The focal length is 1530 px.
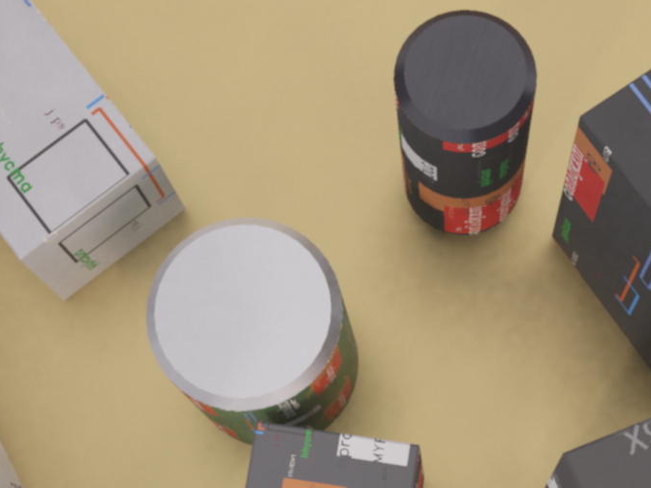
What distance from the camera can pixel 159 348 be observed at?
57.0 cm

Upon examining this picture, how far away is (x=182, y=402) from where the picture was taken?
2.216ft

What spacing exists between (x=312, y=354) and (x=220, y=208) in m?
0.151

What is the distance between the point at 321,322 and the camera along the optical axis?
567 mm

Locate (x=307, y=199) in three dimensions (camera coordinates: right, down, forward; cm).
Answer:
(-0.8, -2.0, 69.5)

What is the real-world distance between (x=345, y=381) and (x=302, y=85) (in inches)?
6.05

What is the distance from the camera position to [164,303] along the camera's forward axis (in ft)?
1.882

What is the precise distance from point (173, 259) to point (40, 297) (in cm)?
13.7

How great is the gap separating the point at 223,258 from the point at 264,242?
0.055 feet

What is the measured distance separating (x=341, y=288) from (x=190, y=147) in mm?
97

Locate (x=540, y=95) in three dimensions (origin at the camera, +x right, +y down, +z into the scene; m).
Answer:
(0.098, -0.068, 0.700)

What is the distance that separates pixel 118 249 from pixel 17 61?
3.77 inches

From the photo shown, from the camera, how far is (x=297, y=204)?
695mm

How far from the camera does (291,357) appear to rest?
56.4 cm

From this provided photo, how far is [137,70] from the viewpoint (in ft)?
2.358

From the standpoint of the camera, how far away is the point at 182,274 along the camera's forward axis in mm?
576

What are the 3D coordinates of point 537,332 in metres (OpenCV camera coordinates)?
(0.093, 0.039, 0.671)

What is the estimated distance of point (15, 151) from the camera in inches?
24.91
